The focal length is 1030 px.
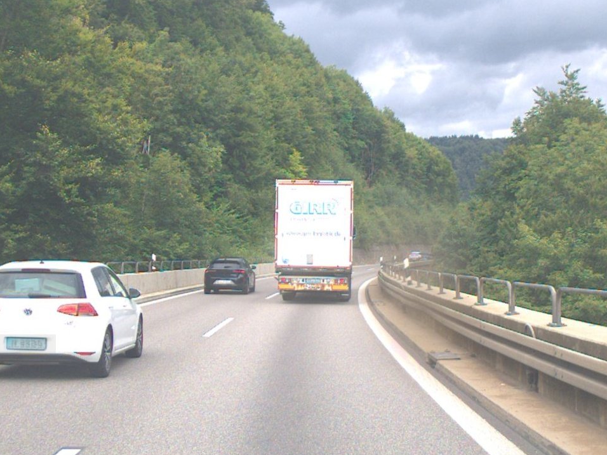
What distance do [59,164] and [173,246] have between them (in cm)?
1960

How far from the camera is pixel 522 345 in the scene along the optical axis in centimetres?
1176

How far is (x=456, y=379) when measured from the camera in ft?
43.4

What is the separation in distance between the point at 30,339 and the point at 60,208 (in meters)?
28.2

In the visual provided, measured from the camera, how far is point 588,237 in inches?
2115

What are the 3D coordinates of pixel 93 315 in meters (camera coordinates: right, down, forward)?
(-2.46, 0.98, 11.99)

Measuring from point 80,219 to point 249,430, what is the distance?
3224cm

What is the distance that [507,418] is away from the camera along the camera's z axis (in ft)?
32.8

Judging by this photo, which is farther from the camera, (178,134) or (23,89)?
(178,134)

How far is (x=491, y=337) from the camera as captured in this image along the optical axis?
13.3 m

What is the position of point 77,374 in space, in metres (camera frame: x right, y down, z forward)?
(-2.56, 1.60, 11.62)

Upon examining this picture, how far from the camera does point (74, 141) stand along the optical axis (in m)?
37.0

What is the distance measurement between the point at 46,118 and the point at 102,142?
218 cm

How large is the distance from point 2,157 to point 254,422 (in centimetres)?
3180

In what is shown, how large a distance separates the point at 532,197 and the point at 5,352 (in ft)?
211

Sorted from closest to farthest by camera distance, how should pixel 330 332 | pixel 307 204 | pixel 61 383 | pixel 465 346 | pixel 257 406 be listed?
pixel 257 406
pixel 61 383
pixel 465 346
pixel 330 332
pixel 307 204

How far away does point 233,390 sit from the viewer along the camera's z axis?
38.6 feet

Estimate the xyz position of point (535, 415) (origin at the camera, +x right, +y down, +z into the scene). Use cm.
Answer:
(215, 166, 947)

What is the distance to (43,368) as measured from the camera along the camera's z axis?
11391 millimetres

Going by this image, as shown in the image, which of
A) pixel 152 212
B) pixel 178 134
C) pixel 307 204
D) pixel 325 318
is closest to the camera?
pixel 325 318

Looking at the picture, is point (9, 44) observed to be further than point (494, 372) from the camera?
Yes

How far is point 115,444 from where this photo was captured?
8264 mm

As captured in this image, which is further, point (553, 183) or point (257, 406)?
point (553, 183)
